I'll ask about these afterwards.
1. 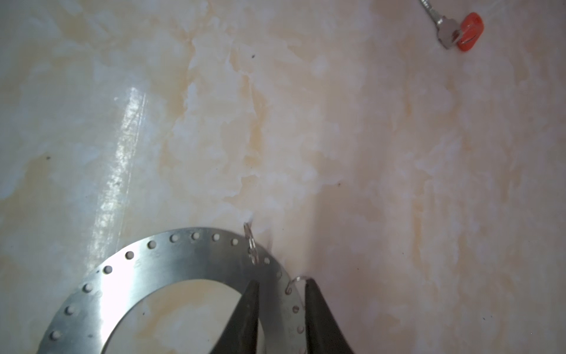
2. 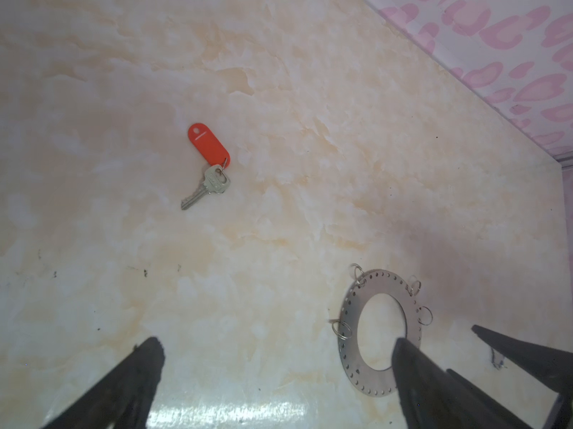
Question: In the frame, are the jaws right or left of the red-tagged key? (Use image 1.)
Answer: left

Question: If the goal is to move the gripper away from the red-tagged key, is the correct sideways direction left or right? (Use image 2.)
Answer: right

